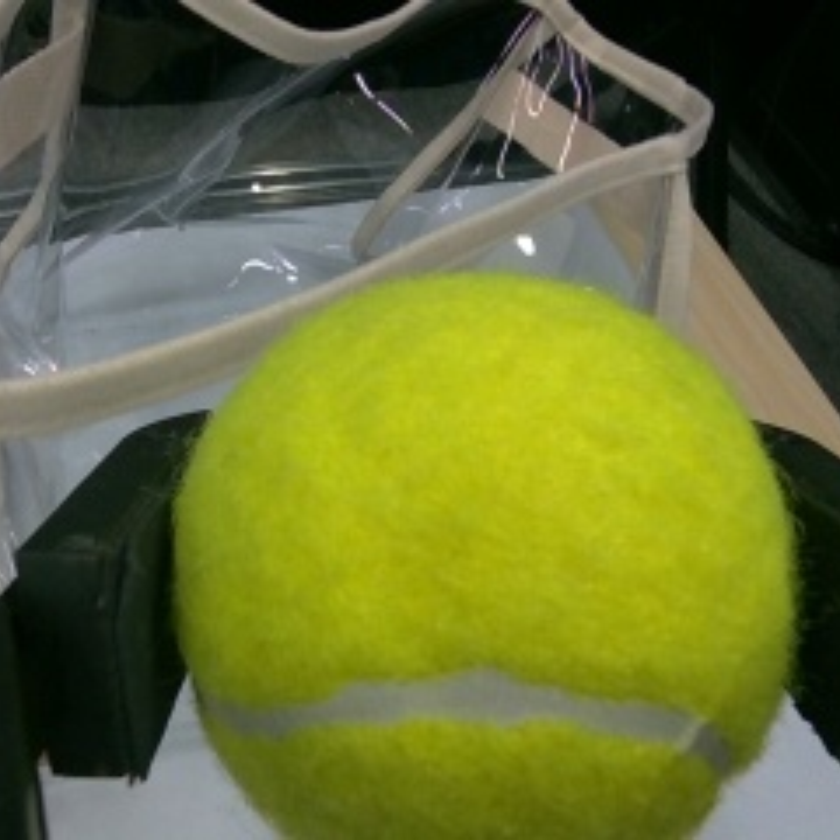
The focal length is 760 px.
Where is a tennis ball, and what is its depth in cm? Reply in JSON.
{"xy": [484, 519], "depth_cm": 6.2}
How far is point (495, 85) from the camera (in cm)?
34.3
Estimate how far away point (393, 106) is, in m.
0.370
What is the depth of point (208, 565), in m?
0.071
